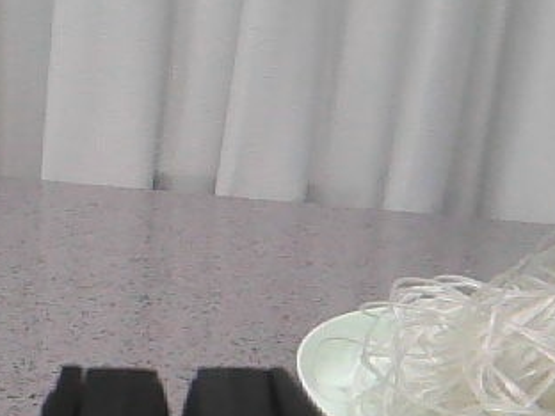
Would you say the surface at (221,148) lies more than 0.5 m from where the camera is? yes
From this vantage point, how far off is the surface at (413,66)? Along the camera's viewing axis, the surface at (413,66) is 0.730 m out.
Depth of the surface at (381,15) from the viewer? Along the camera's viewing axis, the surface at (381,15) is 0.737 m out.
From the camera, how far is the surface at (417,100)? By my estimate, the surface at (417,100) is 0.732 m from the camera.
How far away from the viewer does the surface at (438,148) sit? The distance from the camera to the surface at (438,148) is 0.753 m.
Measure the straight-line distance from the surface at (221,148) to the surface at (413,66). The segment joining the surface at (221,148) and the surface at (413,66) has a length of 0.170 m.
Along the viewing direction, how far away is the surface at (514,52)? The z-distance from the camera to the surface at (514,52) is 0.767 m.
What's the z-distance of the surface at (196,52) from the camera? The depth at the surface at (196,52) is 0.733 m.
